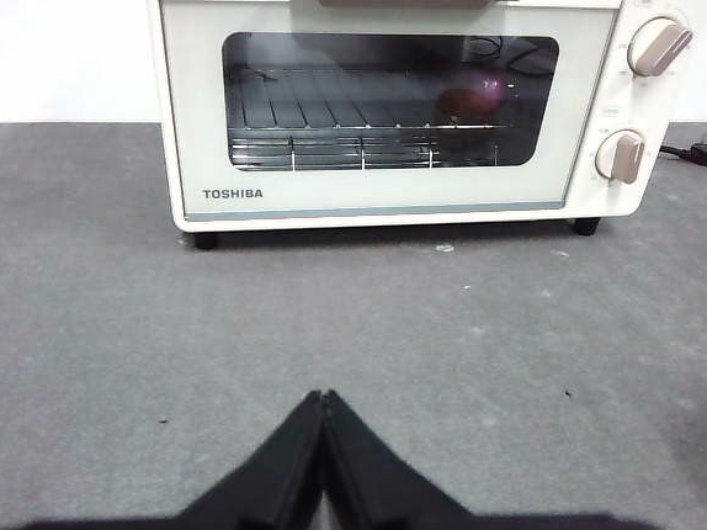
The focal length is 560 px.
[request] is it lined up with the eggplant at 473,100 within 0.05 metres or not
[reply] No
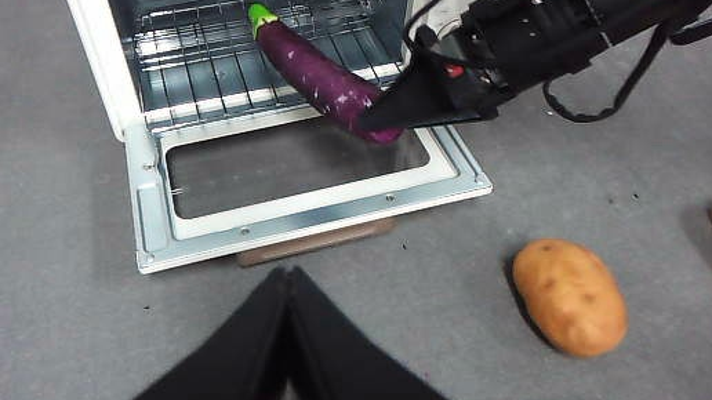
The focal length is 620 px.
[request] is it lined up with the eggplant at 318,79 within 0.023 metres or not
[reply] No
